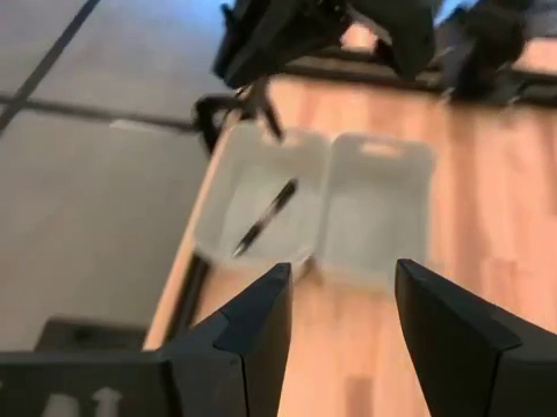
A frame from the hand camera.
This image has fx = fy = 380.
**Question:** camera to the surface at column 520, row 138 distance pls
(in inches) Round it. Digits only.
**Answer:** 23

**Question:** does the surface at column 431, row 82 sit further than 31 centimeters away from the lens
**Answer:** Yes.

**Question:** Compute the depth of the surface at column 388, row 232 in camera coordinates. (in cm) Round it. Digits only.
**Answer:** 51

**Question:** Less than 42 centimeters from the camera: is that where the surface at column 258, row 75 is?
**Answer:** Yes.

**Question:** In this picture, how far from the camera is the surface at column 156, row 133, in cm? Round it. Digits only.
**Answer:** 176

